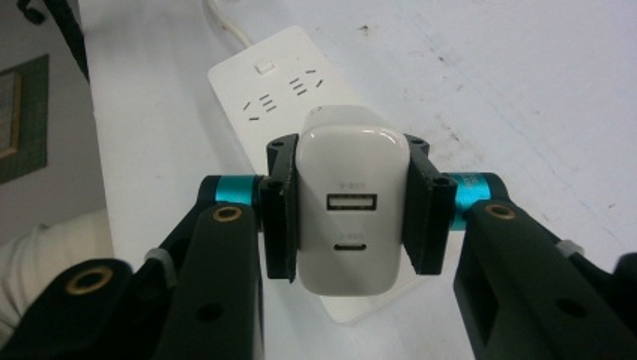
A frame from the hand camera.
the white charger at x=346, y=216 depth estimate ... 0.099 m.
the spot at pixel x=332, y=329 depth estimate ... 0.196 m.
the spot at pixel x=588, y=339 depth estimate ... 0.045 m.
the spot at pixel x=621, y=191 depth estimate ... 0.203 m.
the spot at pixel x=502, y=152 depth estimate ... 0.226 m.
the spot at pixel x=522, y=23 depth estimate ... 0.270 m.
